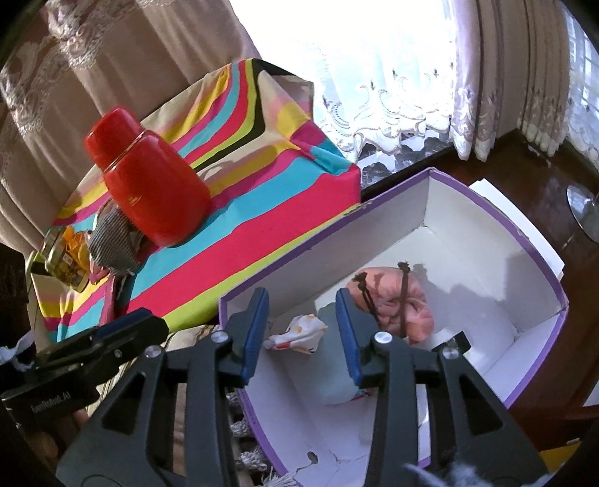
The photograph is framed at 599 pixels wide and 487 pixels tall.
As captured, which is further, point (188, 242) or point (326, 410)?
point (188, 242)

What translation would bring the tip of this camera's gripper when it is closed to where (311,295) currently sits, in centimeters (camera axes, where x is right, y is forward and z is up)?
(1.2, 19.1, -5.1)

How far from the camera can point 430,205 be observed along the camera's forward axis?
287 mm

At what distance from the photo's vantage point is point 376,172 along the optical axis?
1.030m

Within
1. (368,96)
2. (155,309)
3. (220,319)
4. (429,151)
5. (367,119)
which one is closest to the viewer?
(220,319)

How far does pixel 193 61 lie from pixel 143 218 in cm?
52.3

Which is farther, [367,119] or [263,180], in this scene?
[367,119]

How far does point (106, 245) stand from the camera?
284 mm

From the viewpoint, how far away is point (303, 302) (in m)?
0.320

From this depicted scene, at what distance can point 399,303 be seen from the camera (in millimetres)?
234

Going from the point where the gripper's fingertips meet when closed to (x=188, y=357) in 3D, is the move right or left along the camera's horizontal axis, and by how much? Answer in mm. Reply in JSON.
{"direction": "left", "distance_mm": 43}

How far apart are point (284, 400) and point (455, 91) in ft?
3.858

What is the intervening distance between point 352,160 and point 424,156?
0.399 m

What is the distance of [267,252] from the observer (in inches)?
10.56

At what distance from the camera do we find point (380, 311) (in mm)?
240

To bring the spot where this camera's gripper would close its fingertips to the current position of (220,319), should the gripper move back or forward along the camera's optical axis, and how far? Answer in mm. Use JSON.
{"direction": "forward", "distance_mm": 88}

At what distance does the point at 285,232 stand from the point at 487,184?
0.386 meters

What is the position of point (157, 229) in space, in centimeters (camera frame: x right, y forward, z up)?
(-21.7, 29.8, 0.8)

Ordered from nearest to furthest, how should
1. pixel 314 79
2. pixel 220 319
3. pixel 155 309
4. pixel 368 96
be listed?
pixel 220 319
pixel 155 309
pixel 314 79
pixel 368 96

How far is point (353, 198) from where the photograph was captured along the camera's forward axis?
0.893 feet

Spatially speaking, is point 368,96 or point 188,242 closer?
point 188,242

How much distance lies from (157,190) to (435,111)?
118.3cm

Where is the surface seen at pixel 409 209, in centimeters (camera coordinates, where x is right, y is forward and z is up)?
(14.2, 28.3, 3.2)

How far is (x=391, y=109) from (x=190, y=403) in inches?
39.34

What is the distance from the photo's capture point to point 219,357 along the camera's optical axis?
2.76 inches

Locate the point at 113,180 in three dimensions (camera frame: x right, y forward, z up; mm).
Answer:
(-256, 231, 73)

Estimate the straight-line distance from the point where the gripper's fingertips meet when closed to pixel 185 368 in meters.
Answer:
0.079
